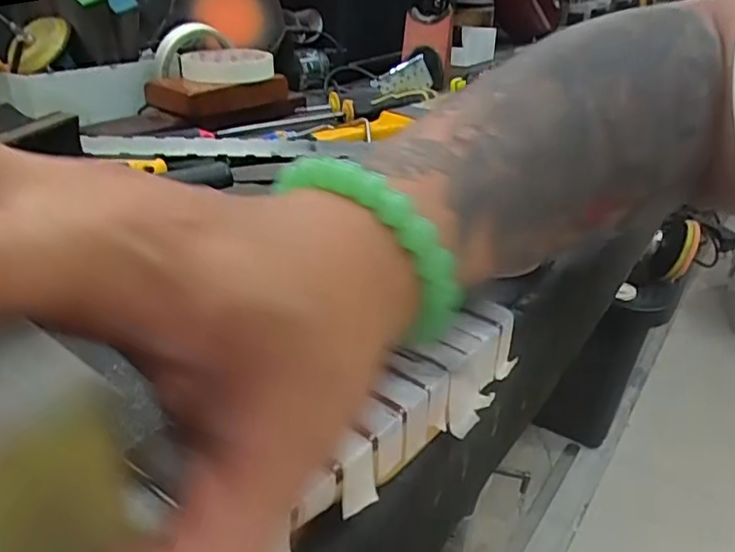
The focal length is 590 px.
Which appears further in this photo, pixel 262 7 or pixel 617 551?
pixel 617 551

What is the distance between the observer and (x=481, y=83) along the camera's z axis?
221 millimetres

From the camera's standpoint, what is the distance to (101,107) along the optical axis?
59.2cm

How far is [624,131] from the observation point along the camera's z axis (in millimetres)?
230

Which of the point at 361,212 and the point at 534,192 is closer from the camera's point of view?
the point at 361,212

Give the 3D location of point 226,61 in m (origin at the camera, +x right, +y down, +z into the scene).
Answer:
(-0.147, -0.224, 0.619)

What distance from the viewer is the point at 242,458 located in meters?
0.118

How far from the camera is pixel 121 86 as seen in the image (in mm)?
607

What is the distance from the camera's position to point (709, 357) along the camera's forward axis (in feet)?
5.065

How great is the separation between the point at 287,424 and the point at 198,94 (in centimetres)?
48.7

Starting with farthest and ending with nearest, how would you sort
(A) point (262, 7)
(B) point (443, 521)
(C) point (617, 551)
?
(C) point (617, 551) → (A) point (262, 7) → (B) point (443, 521)

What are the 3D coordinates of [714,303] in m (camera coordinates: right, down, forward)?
(0.851, 0.068, 1.456)

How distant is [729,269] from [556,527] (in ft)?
2.577

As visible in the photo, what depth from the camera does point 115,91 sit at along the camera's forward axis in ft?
1.979

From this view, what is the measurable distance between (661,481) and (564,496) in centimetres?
20.9

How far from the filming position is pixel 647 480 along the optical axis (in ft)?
3.805

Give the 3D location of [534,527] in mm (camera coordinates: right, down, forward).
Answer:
(291, 436, 1031)

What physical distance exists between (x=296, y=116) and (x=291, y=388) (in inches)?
20.83

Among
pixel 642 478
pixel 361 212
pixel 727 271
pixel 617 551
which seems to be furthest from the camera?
pixel 727 271

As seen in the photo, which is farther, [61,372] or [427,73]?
[427,73]

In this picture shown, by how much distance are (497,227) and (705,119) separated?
0.119m

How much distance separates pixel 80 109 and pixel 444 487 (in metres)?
0.517

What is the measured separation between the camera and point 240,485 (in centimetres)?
11.6
